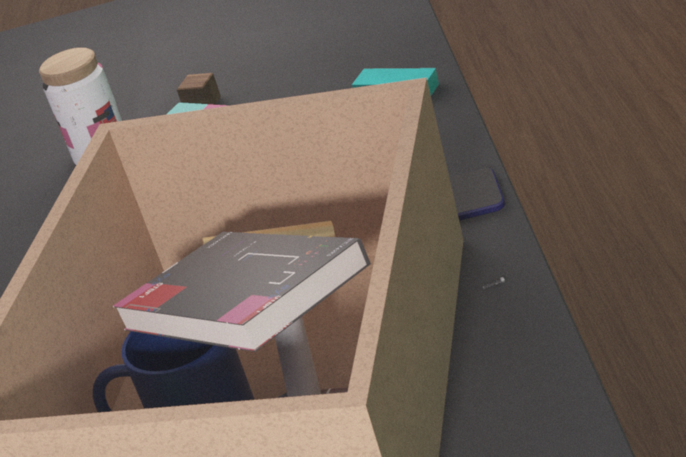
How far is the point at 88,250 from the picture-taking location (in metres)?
1.082

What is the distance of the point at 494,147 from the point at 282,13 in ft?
1.652

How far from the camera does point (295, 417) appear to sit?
2.558ft

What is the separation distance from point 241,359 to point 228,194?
0.158 m

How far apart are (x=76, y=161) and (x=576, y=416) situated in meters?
0.723

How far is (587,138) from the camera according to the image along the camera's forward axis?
250.0 centimetres

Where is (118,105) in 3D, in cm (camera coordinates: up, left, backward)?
(15.1, 27.5, -158.6)

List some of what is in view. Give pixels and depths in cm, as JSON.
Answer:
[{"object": "jar", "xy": [78, 96], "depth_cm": 140.7}]

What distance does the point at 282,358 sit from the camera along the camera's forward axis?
0.990 meters

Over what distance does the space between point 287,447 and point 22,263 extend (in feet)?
1.015

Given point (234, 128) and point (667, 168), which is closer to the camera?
point (234, 128)

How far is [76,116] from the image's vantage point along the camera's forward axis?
1420mm

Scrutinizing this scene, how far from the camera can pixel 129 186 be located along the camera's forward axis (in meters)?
1.178

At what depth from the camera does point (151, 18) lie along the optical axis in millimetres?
1789

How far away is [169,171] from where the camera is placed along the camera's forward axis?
45.87 inches

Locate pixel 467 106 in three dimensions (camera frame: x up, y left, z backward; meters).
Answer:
(0.131, -0.133, -1.380)

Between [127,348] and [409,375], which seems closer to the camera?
[409,375]

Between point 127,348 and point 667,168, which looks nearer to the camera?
point 127,348
